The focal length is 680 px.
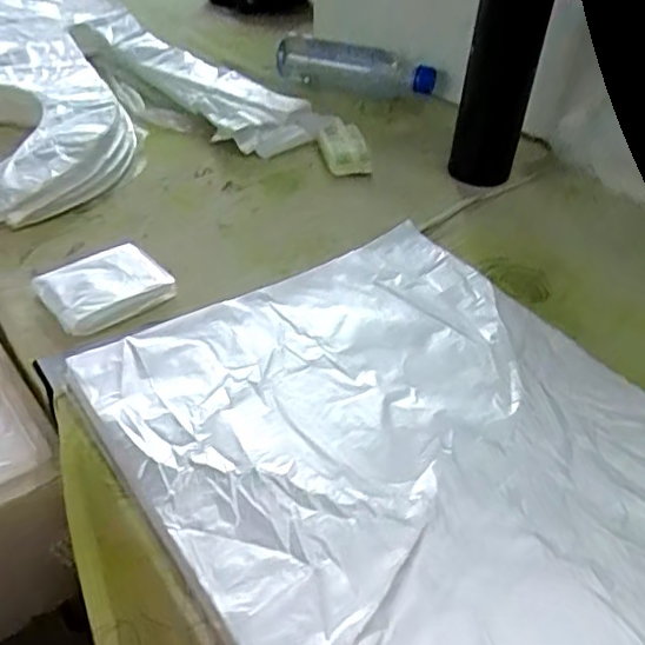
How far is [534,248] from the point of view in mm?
594

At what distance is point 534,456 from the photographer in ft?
1.30

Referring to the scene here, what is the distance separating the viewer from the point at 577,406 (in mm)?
427

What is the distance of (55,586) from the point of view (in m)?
0.52

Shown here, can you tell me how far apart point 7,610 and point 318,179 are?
470mm

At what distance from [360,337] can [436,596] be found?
0.20m

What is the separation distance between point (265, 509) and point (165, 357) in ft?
0.45

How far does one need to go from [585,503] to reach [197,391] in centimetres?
23.8

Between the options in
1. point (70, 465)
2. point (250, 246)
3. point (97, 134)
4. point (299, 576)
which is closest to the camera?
point (299, 576)

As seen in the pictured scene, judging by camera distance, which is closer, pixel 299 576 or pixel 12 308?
pixel 299 576

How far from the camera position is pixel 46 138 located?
0.65 m

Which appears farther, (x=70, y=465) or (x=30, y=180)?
(x=30, y=180)

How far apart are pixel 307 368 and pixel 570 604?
207mm

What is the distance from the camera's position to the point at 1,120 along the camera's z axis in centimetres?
75.2

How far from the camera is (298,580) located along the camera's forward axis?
33.2 cm

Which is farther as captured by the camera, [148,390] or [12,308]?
[12,308]

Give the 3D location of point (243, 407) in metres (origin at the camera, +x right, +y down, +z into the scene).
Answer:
(-0.049, 0.053, 0.422)

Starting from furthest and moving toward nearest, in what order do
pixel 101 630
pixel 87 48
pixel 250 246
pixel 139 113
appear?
1. pixel 87 48
2. pixel 139 113
3. pixel 250 246
4. pixel 101 630

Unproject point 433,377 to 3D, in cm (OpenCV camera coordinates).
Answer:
(7.3, 3.6, 44.7)

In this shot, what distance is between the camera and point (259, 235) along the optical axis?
1.985ft

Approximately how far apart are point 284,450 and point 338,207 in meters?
0.31

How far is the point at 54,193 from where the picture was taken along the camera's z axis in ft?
2.02

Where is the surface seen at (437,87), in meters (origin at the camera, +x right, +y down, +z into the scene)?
(0.145, -0.296, 0.855)
